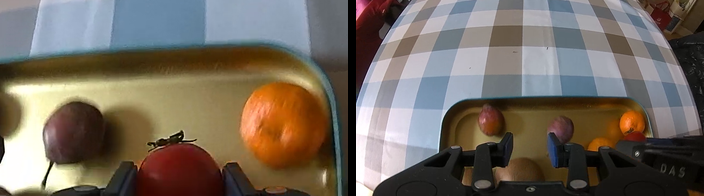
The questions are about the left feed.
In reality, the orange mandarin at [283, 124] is 5 cm wide.
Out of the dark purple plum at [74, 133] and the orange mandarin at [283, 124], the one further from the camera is the dark purple plum.
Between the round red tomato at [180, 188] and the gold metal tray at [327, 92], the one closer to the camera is the round red tomato.
